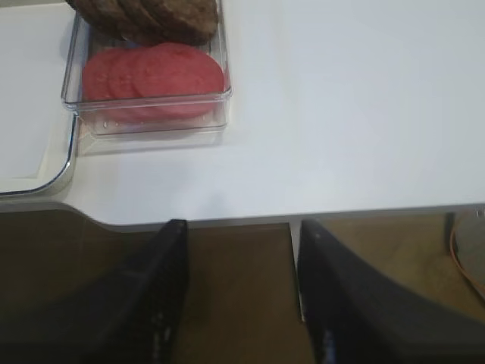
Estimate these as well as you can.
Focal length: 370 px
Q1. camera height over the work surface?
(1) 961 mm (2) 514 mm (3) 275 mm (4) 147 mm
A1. 3

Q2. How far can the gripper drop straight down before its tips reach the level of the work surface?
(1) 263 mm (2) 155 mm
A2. 2

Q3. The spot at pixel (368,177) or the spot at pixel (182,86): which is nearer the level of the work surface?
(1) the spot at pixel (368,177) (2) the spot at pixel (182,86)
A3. 1

